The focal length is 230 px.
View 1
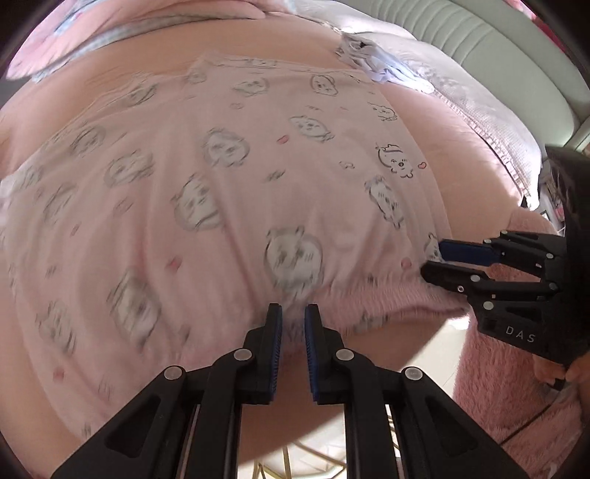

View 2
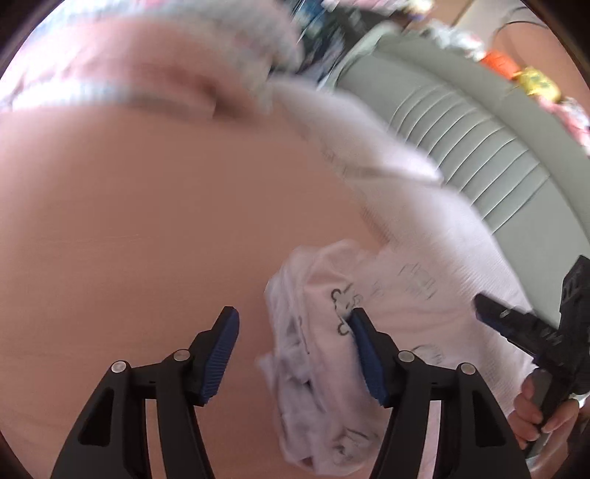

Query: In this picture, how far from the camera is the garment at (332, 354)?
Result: 9.5 centimetres
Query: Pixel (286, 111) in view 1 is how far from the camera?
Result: 16.8 centimetres
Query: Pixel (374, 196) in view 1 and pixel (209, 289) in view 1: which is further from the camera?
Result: pixel (374, 196) in view 1
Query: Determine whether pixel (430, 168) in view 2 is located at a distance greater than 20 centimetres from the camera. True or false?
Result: true
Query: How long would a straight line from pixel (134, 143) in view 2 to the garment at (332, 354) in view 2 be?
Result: 29.3 centimetres
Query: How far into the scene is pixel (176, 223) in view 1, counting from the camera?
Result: 12.0 centimetres
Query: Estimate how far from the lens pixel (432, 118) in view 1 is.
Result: 27.1 centimetres
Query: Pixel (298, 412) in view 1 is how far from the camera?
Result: 10.3 centimetres
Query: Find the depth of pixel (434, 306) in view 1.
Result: 12.5 centimetres
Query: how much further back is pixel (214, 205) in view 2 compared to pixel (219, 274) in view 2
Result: 3.9 centimetres
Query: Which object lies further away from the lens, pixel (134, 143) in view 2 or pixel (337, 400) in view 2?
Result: pixel (134, 143) in view 2
